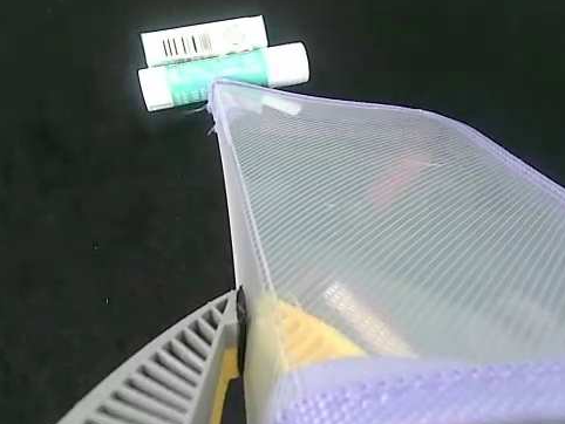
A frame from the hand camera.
In three-dimensional space, how far apart are point column 155, row 56 and the pouch located at column 410, row 232? Roughly is fine.
about 149 mm
What's the camera depth reading for the pouch located at column 410, row 232? Roughly is fine.
about 220 mm
Depth estimate for point column 171, row 244, please. Roughly is fine.
about 266 mm
Can you tell if point column 341, row 399 is closer to the camera than point column 483, row 274?
yes
How far is it from point column 182, row 19 over to point column 171, row 244? Roughly is fine.
about 118 mm
Camera-to-point column 182, row 19 range? Roughly is fine.
about 283 mm
